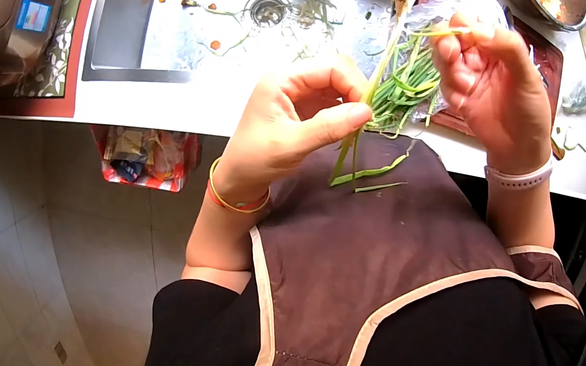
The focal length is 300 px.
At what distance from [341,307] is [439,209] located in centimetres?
13.9

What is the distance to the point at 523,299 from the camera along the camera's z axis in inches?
6.97

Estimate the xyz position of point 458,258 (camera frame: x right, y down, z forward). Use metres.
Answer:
(0.131, 0.061, 0.204)

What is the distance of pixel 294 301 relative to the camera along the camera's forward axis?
186 millimetres

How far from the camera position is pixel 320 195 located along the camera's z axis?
27.6cm

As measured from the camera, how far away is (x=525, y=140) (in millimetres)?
157

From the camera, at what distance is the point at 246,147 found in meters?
0.197

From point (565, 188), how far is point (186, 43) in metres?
1.011

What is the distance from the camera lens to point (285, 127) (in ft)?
0.604

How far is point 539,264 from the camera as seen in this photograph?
0.211m

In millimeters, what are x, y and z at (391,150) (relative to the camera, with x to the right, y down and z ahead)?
(133, -45, 383)

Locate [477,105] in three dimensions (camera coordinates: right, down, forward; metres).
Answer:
(0.135, -0.058, 0.181)

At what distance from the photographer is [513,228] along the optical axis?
0.233 meters

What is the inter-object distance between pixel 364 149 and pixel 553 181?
55.5cm

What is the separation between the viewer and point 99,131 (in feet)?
1.757
